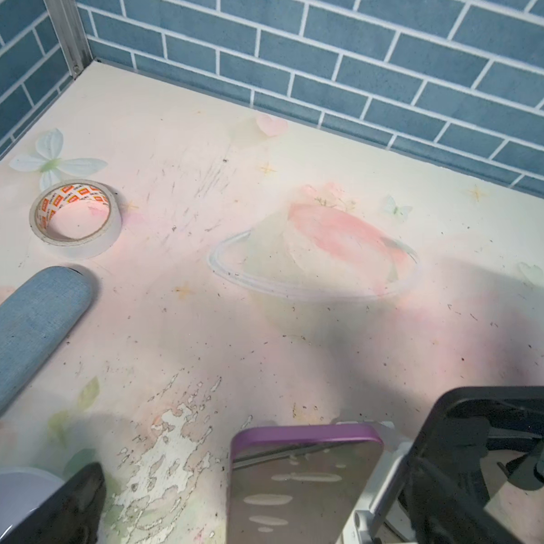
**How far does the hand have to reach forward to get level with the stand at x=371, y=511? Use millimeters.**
Something like 73 mm.

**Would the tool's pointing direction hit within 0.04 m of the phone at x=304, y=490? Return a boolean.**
False

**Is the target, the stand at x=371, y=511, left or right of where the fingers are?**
The answer is right.

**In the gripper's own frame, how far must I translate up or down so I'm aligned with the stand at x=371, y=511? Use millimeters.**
You'd move 145 mm down.

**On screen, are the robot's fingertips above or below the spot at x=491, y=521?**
The robot's fingertips appear above the spot at x=491, y=521 in the 2D image.

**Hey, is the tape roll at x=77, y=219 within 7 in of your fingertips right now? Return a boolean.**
False

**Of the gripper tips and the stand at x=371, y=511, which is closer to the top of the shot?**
The gripper tips are nearer the top of the shot than the stand at x=371, y=511.

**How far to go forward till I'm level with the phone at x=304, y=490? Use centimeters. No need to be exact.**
Around 4 cm forward.

